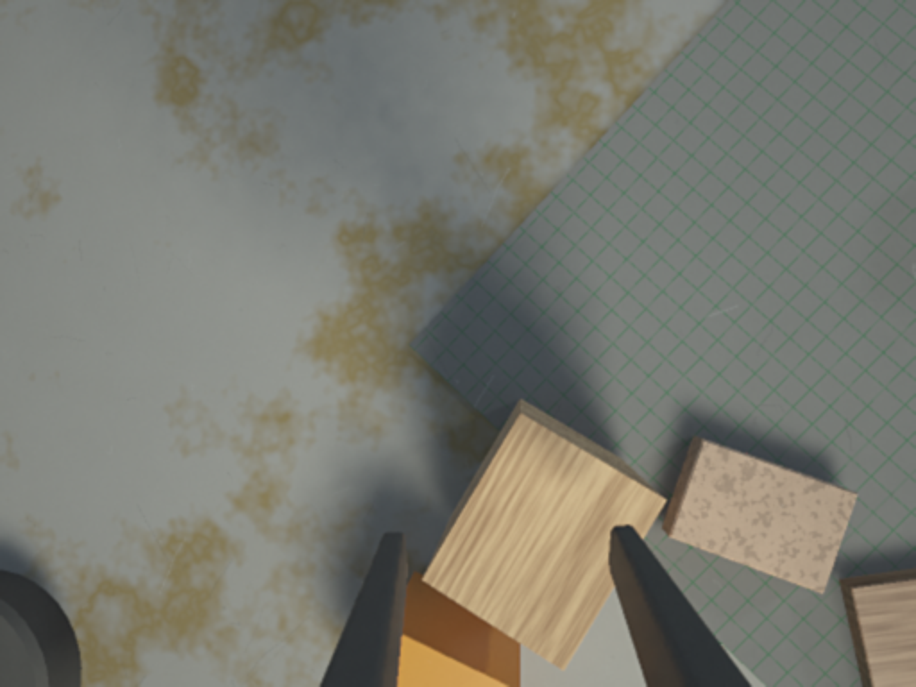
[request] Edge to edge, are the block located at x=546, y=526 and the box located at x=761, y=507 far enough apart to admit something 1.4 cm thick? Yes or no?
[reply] yes
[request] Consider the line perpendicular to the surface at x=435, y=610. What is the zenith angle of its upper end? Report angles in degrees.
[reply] 90 deg
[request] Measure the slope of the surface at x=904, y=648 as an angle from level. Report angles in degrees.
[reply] 0 deg
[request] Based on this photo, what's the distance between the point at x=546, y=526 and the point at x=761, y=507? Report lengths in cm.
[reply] 10.2 cm
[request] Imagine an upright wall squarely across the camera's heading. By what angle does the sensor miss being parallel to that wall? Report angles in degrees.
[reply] 84 deg
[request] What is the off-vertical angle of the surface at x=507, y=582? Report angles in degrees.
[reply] 90 deg
